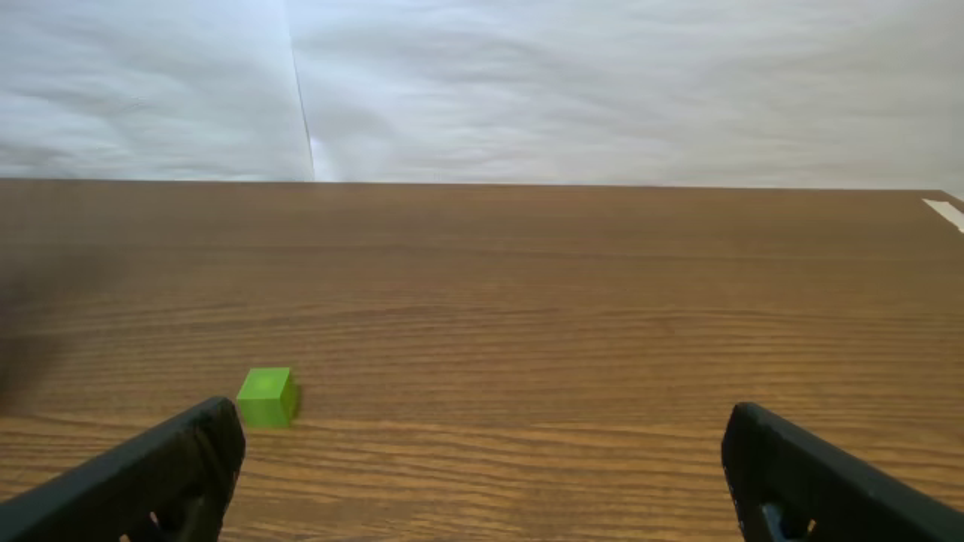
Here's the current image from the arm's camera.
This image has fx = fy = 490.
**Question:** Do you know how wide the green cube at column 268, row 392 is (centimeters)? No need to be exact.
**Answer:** 3cm

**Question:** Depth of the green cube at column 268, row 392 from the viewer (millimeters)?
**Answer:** 295mm

